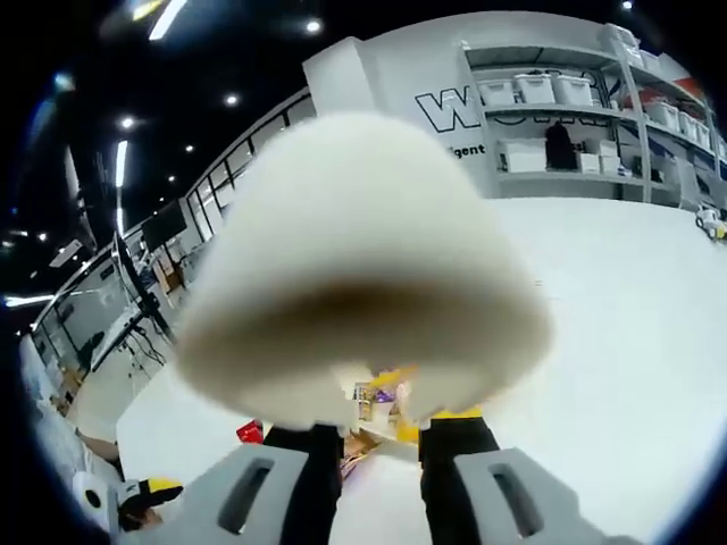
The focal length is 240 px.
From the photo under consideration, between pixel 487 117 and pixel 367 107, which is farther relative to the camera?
pixel 367 107

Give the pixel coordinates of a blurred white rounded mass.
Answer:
(364, 273)

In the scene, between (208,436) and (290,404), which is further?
(208,436)

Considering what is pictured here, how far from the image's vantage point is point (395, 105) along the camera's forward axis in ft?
6.463

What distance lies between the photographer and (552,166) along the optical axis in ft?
4.811

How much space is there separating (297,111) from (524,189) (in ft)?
10.231

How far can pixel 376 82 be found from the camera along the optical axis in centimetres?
183.3

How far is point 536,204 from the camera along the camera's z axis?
0.631 meters

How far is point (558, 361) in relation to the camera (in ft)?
0.643

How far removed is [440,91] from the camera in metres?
1.741

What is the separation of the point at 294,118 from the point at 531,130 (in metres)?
3.063

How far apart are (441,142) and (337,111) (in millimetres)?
1106

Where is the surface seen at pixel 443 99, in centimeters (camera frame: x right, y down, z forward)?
(66.0, -181.5, 177.9)

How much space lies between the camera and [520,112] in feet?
4.745

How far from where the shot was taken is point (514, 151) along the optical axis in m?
1.493

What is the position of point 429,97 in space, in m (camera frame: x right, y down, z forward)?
(0.533, -1.859, 1.813)

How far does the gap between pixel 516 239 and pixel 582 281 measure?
8.26 inches

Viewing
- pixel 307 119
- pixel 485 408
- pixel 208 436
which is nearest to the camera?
pixel 485 408
